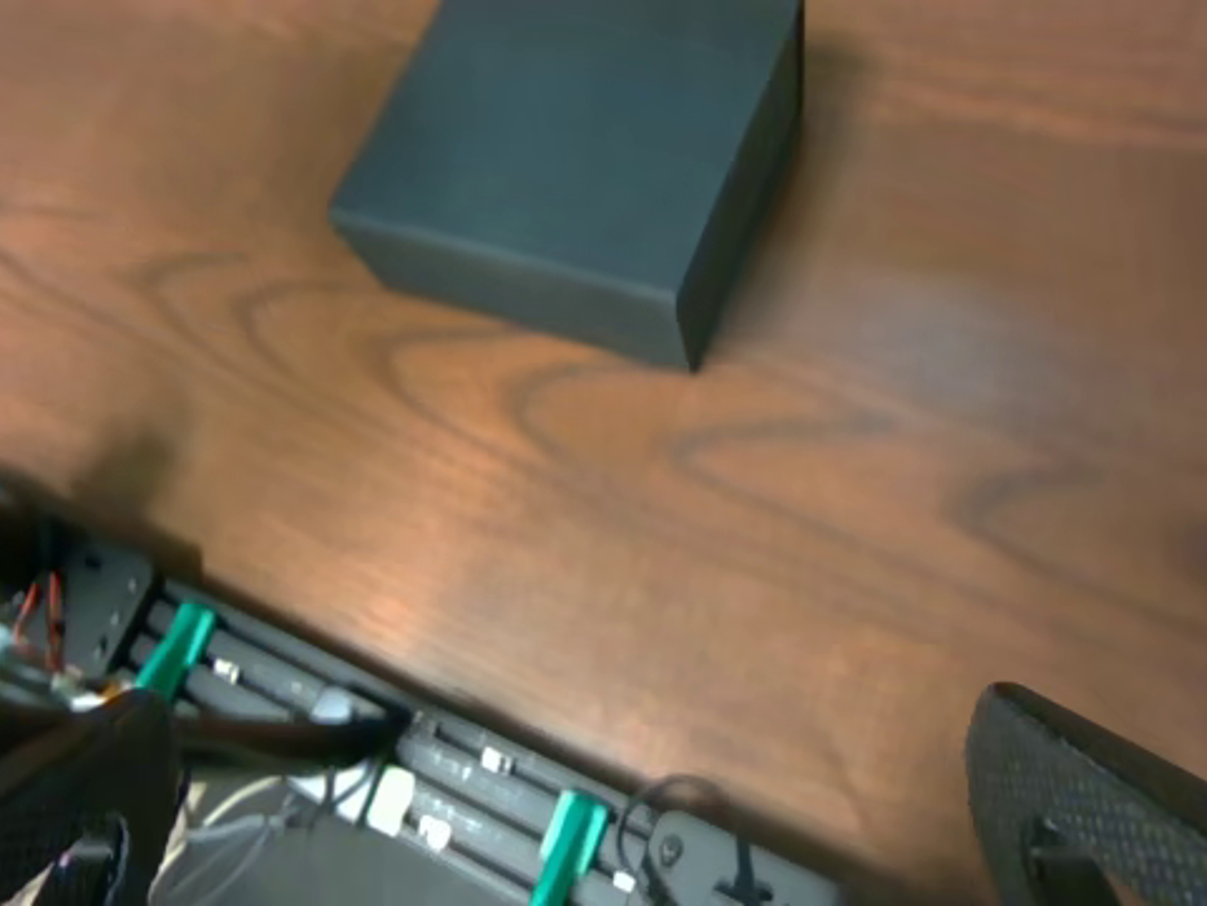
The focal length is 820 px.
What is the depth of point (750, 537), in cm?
39.7
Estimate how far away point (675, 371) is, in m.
0.43
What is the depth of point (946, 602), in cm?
36.4
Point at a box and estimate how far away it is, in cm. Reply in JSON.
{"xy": [554, 192], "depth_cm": 39.3}
